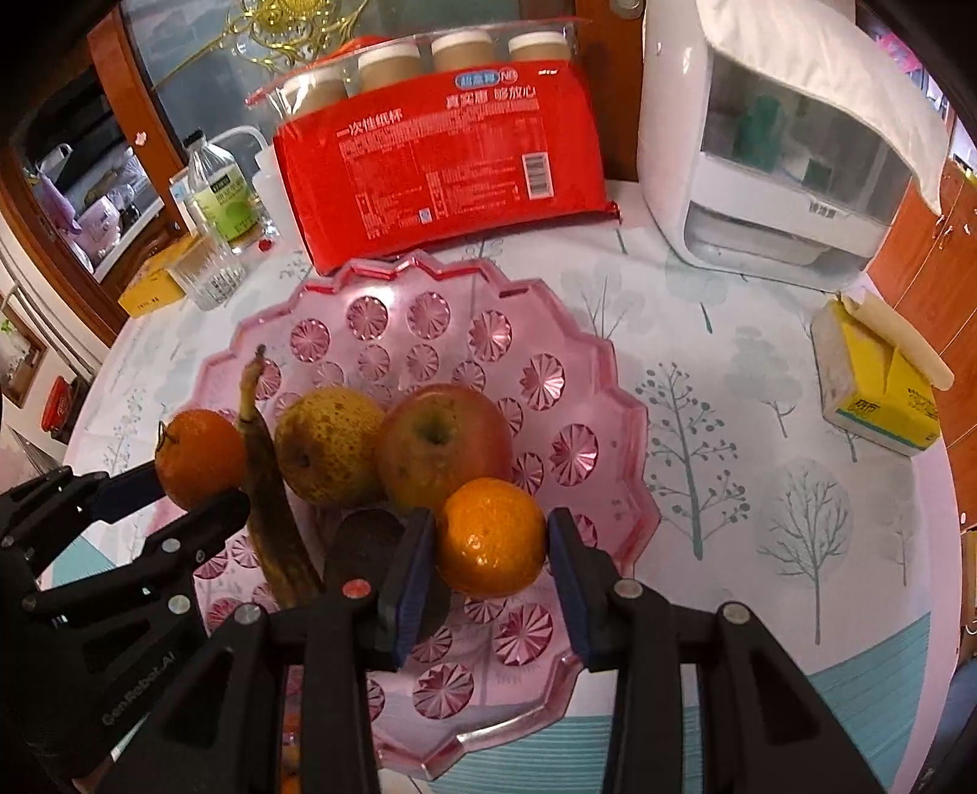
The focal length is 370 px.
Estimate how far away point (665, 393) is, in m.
0.227
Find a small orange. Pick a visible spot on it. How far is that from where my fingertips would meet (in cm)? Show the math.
Where the fingertips would meet: at (492, 522), depth ≈ 12.9 cm
Small orange: at (493, 528), depth ≈ 10.7 cm
Forward = object depth - fingertip depth = 10.7 - 12.9 = -2.2 cm
Right of the fingertips ≈ 0.0 cm
Down from the fingertips ≈ -0.5 cm
Total distance = √(forward² + right² + down²) = √((-2.2)² + 0.0² + (-0.5)²) = 2.3 cm
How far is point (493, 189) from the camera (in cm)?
26.8
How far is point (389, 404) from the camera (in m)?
0.236
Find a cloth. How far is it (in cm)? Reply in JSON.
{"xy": [717, 354], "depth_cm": 23.6}
